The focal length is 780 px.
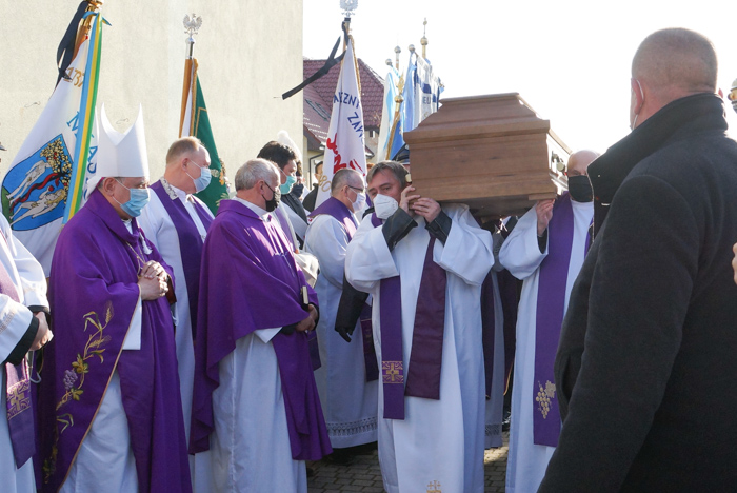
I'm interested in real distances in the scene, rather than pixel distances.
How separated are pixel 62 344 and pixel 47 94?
4386mm

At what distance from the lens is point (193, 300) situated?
204 inches

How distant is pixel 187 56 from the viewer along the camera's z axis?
6.81 meters

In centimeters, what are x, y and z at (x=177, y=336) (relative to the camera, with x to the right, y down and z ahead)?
(-124, 58, 506)

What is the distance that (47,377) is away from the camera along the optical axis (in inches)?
156

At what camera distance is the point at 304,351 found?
492cm

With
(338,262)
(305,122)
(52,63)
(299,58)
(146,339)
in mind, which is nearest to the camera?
(146,339)

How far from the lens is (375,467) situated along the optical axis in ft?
20.2

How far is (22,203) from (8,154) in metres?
2.81

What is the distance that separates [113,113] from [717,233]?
26.1 ft

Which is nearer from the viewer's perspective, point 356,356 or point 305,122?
point 356,356

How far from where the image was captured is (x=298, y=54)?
49.0 feet

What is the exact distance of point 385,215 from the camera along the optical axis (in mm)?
5051

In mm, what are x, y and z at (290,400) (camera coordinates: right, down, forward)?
(-476, 936, 4734)

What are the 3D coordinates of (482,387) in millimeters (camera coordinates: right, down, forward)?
(706, 869, 4824)

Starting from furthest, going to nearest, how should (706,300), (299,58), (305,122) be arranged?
(305,122) → (299,58) → (706,300)

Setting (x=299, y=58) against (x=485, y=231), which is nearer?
(x=485, y=231)

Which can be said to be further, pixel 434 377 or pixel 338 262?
pixel 338 262

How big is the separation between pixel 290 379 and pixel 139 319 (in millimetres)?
1088

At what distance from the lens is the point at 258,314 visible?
15.3 feet

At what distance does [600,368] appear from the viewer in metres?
1.76

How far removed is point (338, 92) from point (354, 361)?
314 cm

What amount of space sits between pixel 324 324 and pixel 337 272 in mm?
455
